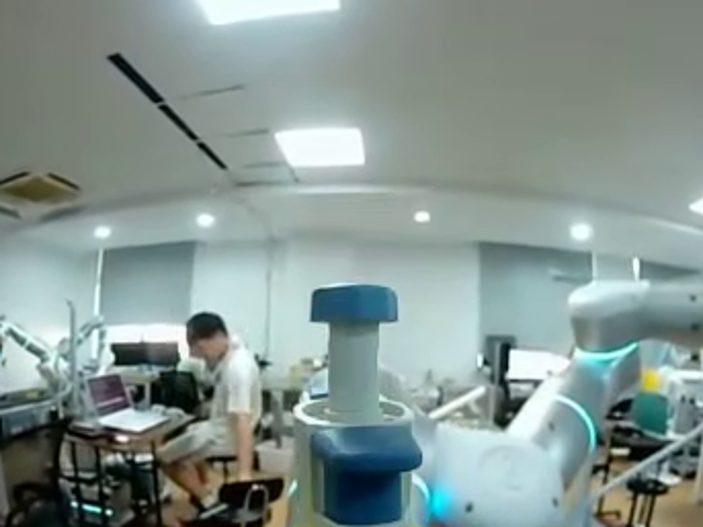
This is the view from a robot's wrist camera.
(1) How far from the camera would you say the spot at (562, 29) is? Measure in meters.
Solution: I'd say 1.71 m.
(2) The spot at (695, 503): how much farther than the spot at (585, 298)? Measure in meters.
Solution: The gap is 1.81 m.
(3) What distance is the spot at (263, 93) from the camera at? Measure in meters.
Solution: The camera is 2.49 m from the spot at (263, 93).
